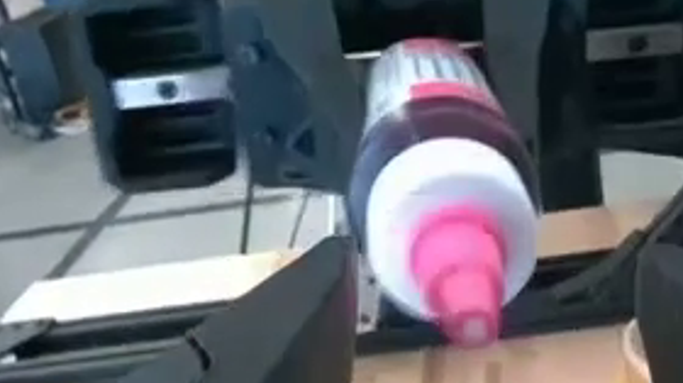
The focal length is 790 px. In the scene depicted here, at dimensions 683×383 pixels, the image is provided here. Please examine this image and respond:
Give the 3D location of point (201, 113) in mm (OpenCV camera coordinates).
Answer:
(-41, -24, 242)

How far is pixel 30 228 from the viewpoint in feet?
10.401

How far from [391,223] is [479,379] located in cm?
44.4

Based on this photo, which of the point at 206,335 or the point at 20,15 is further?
the point at 20,15

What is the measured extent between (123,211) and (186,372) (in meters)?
3.156

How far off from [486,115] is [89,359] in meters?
0.580

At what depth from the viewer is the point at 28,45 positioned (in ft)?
13.289

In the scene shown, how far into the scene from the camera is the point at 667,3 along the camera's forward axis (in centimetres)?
22.8

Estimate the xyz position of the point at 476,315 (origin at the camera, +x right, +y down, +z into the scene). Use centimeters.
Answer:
(1.9, 1.7, 10.8)

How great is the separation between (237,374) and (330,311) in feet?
0.068

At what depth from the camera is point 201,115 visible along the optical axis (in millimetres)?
243

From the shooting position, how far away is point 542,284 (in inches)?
23.65

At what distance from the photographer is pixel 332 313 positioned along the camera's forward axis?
9.0 cm

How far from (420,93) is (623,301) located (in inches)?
18.17

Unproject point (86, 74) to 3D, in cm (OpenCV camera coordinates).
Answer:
(-7.0, -3.3, 22.6)

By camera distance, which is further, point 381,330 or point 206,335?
point 381,330

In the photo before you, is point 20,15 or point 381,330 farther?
point 20,15

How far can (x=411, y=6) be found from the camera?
0.768 ft

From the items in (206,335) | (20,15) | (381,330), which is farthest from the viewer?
(20,15)

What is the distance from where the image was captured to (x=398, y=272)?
4.83 inches

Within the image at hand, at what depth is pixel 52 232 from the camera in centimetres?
310.1

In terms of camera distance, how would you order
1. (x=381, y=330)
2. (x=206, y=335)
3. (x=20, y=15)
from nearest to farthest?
(x=206, y=335) → (x=381, y=330) → (x=20, y=15)

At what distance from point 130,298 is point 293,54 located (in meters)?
0.577
